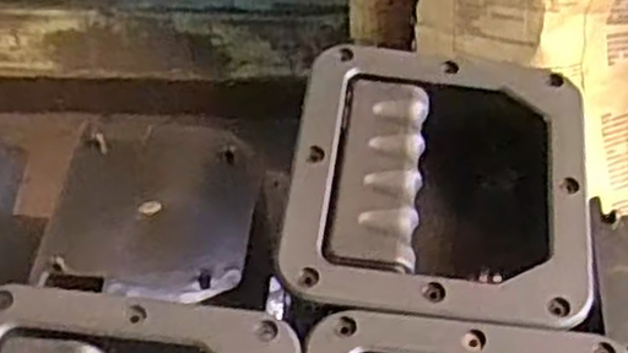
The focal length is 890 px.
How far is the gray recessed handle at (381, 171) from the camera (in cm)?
41.9
